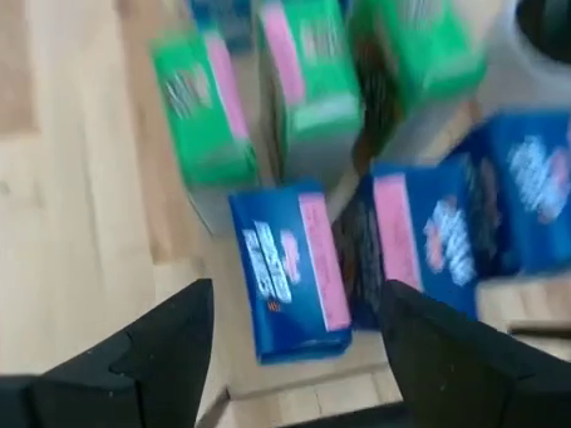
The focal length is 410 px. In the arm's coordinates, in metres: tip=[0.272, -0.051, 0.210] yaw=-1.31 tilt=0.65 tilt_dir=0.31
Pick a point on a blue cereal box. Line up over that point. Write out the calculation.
Blue cereal box: pixel (296, 293)
Spot straight below the gripper: (290, 315)
Error right in the image ≈ 0.003 m
Error up in the image ≈ 0.010 m
Image right, in the arm's axes = (cos(yaw), sin(yaw)) = (cos(-1.31), sin(-1.31)) = (0.258, -0.966)
Image up, in the arm's axes = (-sin(yaw), cos(yaw)) = (0.966, 0.258)
Move = error right × image right + error up × image up = 0.003 × (0.258, -0.966) + 0.010 × (0.966, 0.258) = (0.010, 0.000) m
Target = tip + move = (0.272, -0.051) + (0.010, 0.000) = (0.282, -0.051) m
Length of the move = √(0.010² + 0.000²) = 0.010 m
Lined up already (within 0.02 m)? 0.010 < 0.02, so yes
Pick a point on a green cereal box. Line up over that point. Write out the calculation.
Green cereal box: pixel (212, 144)
Spot straight below the gripper: (290, 315)
Error right in the image ≈ -0.033 m
Error up in the image ≈ 0.073 m
Image right, in the arm's axes = (cos(yaw), sin(yaw)) = (cos(-1.31), sin(-1.31)) = (0.258, -0.966)
Image up, in the arm's axes = (-sin(yaw), cos(yaw)) = (0.966, 0.258)
Move = error right × image right + error up × image up = -0.033 × (0.258, -0.966) + 0.073 × (0.966, 0.258) = (0.062, 0.051) m
Target = tip + move = (0.272, -0.051) + (0.062, 0.051) = (0.334, 0.000) m
Length of the move = √(0.062² + 0.051²) = 0.080 m
Lined up already (within 0.02 m)? 0.080 ≥ 0.02, so no
